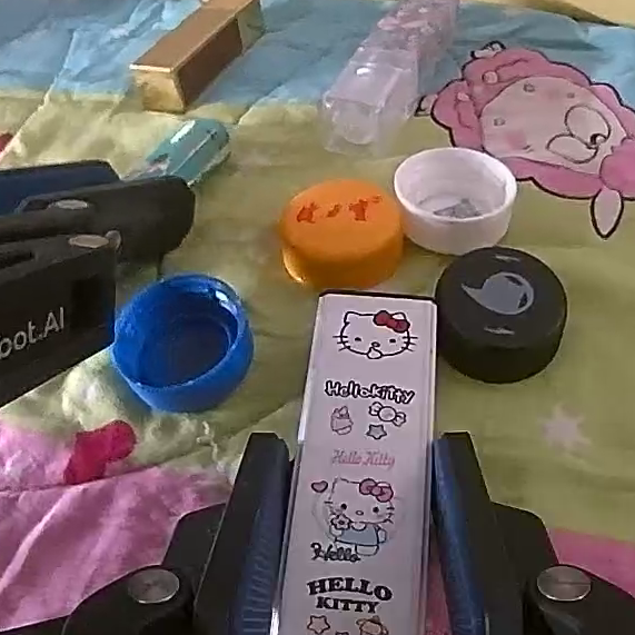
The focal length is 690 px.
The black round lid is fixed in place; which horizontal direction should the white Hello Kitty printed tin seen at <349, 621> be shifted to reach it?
Right

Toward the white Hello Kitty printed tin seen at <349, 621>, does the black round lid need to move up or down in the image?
Down

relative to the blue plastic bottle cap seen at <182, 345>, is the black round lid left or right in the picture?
Right

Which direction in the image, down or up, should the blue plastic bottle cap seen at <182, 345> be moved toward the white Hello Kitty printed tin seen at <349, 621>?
Down

